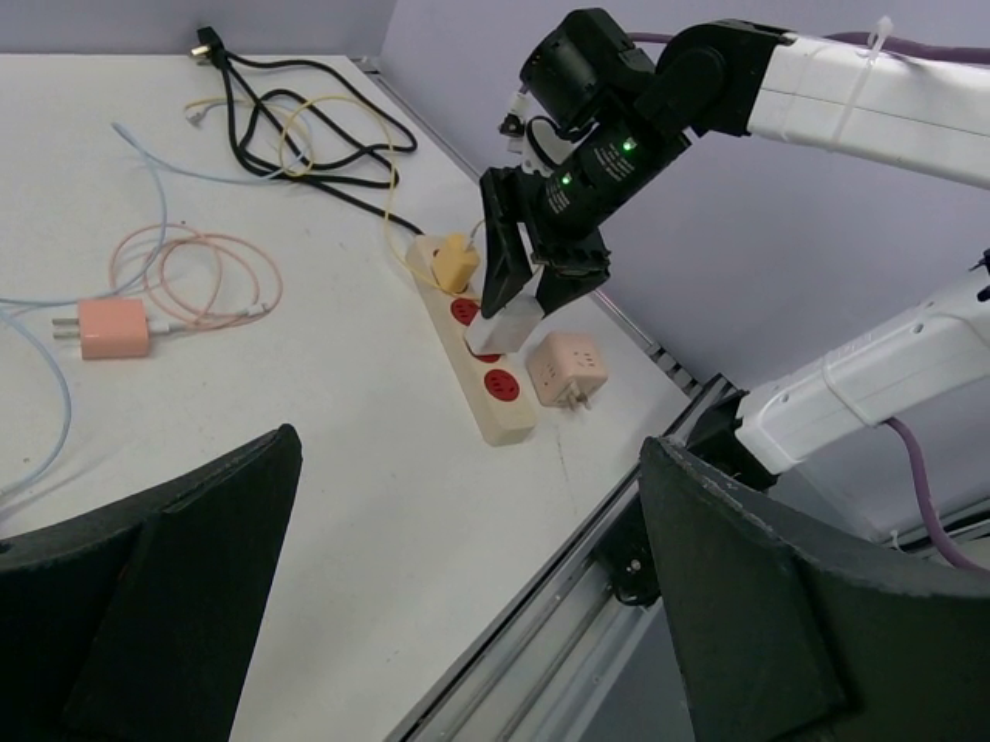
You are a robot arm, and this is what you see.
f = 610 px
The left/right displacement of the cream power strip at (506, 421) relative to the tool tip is 1.5 centimetres right.
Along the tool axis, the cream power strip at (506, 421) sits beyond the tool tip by 24.0 centimetres.
